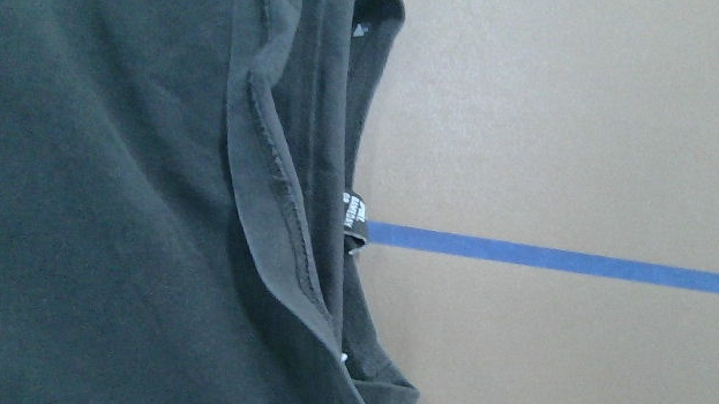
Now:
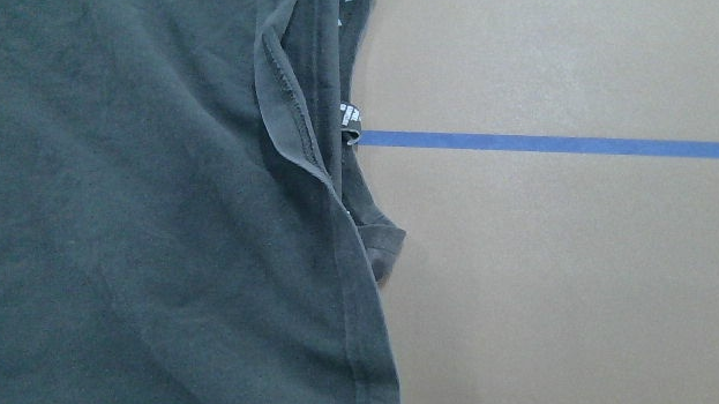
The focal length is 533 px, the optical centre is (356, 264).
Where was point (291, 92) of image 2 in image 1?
[285, 184]
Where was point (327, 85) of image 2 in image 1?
[328, 167]
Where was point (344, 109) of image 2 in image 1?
[348, 200]
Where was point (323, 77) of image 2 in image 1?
[324, 154]
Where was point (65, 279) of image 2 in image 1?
out of view
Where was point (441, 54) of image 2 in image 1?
[468, 130]
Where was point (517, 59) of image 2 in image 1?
[558, 150]
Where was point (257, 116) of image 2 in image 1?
[229, 203]
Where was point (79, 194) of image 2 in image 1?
out of view
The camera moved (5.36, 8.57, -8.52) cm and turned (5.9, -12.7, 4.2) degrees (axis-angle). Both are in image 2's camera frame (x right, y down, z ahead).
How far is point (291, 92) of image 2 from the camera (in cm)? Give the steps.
Same point in image 1: (285, 184)
Lens distortion: small
With the camera's turn undone = (285, 184) rotated by (-5.9, 12.7, -4.2) degrees = (400, 241)
Parallax in y = 241 - 92 = 149 px
Pixels from centre = 241 - 264 = -23 px
Depth = (focal length × move down - pixels from centre × move ahead) / parallax = (533 × 8.57 - (-23) × (-8.52)) / 149 = (4567.81 - 195.96) / 149 = 4371.85 / 149 = 29.3 cm
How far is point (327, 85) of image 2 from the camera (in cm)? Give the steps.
Same point in image 1: (328, 167)
Lens distortion: small
With the camera's turn undone = (328, 167) rotated by (-5.9, 12.7, -4.2) degrees = (442, 220)
Parallax in y = 220 - 85 = 135 px
Pixels from centre = 220 - 264 = -44 px
Depth = (focal length × move down - pixels from centre × move ahead) / parallax = (533 × 8.57 - (-44) × (-8.52)) / 135 = (4567.81 - 374.88) / 135 = 4192.93 / 135 = 31.1 cm
